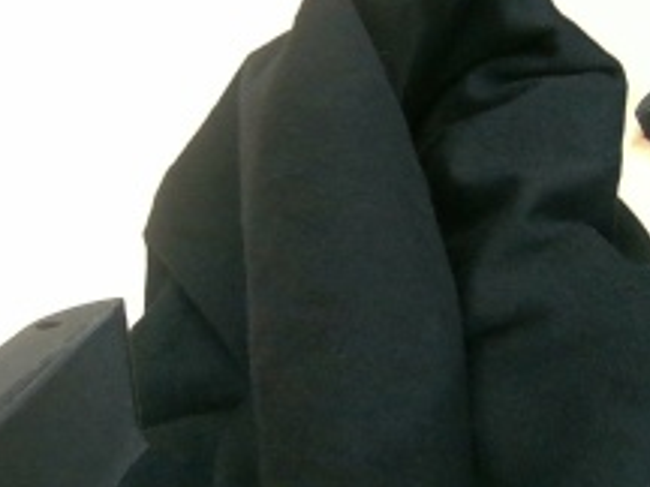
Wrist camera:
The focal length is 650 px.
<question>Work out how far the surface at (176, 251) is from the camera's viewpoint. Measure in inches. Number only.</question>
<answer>8.0</answer>
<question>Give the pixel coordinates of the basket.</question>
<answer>Not in this picture.</answer>
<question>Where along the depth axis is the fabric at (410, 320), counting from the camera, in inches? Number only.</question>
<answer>4.8</answer>
